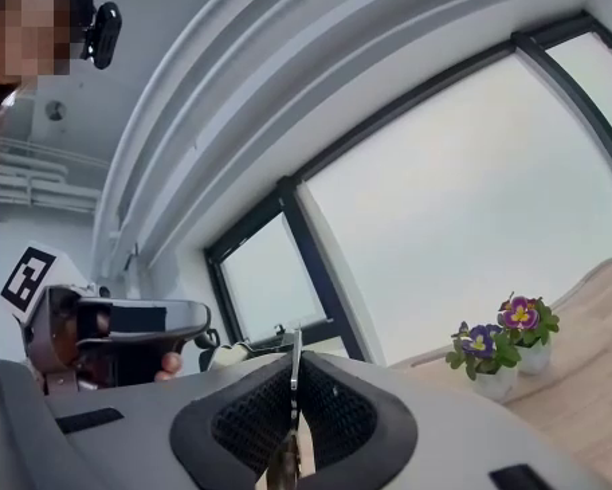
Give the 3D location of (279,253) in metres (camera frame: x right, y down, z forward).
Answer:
(-0.166, 0.051, 1.273)

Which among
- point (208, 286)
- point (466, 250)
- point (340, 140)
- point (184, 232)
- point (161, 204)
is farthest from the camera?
point (208, 286)

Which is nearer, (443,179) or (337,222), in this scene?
(443,179)

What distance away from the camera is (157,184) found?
3.361ft

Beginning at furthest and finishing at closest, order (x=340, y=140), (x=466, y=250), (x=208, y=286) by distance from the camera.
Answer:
(x=208, y=286), (x=340, y=140), (x=466, y=250)

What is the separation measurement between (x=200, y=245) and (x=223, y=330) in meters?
0.713

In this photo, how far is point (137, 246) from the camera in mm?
1549

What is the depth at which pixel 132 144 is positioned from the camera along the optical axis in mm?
734

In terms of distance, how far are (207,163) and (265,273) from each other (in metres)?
0.802

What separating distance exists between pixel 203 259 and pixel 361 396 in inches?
68.22

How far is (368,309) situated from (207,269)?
126.1cm

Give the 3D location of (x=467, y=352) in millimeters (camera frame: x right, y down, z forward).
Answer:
(268, 173, 259)

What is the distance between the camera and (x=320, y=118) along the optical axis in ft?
2.882

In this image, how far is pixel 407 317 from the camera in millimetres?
900

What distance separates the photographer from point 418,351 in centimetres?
85.4

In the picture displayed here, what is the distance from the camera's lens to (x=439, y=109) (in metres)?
0.841

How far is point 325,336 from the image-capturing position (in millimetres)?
1052

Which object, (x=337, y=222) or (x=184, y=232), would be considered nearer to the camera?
(x=337, y=222)

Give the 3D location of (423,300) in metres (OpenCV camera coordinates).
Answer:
(0.557, 0.255, 0.867)

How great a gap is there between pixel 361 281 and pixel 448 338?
51.4 centimetres

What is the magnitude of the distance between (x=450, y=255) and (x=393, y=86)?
2.802ft

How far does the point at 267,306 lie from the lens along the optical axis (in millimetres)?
1318
